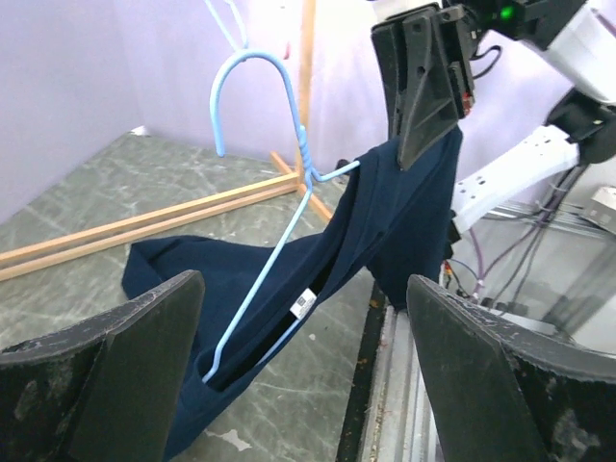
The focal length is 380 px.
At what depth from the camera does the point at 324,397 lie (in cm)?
50.7

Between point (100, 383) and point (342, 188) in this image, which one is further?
point (342, 188)

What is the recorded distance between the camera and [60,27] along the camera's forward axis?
735 millimetres

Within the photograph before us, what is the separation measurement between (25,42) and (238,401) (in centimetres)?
73.3

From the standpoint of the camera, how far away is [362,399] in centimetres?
51.5

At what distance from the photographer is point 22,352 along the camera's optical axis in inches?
2.48

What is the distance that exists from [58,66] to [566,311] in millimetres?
1382

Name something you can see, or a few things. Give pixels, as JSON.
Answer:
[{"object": "light blue wire hanger", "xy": [306, 173]}]

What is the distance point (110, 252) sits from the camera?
2.203 feet

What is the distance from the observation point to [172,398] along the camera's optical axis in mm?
113

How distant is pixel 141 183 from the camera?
82.7 cm

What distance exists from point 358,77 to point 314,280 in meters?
0.59

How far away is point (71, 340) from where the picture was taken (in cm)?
7.4

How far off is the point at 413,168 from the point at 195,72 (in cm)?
70.4

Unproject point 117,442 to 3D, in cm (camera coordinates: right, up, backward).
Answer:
(-3.9, -4.3, -7.6)

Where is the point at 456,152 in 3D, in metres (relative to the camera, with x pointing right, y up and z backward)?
(0.154, 0.084, -0.387)

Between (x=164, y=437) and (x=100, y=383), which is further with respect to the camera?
(x=164, y=437)

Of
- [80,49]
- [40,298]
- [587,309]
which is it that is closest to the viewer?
[40,298]
